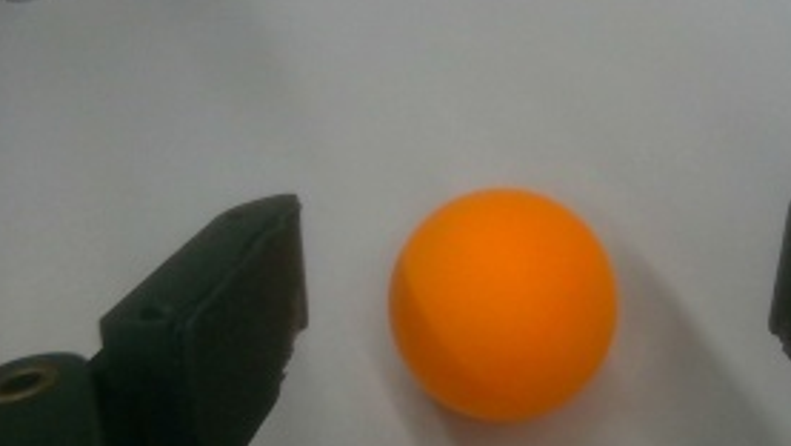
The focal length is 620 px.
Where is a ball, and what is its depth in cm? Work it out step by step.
Position in the image: (501, 304)
Edge pixels: (504, 190), (504, 421)
Size in the image = 421 - 190 = 231 px
Real size ~ 3.8 cm
Depth = focal length * real size / size in the image = 620 * 3.8 / 231 = 10.2 cm
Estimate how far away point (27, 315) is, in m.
0.141
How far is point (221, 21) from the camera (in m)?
0.191
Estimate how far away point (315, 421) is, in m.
0.123
